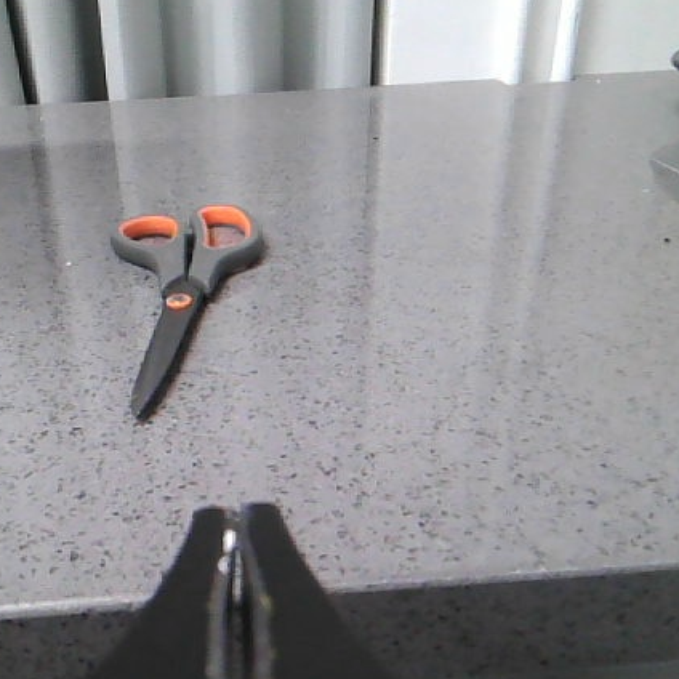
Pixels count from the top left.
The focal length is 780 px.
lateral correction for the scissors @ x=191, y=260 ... left
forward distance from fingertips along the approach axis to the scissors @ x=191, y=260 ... 27.6 cm
